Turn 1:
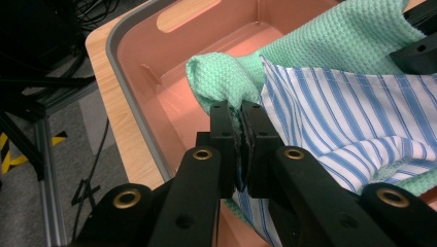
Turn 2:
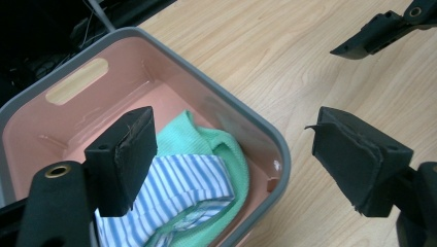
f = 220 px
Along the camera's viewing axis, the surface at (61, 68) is 10 in out.
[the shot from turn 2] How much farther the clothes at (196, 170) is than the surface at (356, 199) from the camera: 6 in.
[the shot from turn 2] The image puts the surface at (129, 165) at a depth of 3 in.
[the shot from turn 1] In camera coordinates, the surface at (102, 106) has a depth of 45 in.
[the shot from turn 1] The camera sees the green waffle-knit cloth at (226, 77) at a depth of 4 in.
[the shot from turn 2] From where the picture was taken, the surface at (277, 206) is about 9 in away.
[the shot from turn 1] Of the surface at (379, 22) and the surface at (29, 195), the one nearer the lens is the surface at (379, 22).
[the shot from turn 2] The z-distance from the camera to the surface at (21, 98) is 10 in.
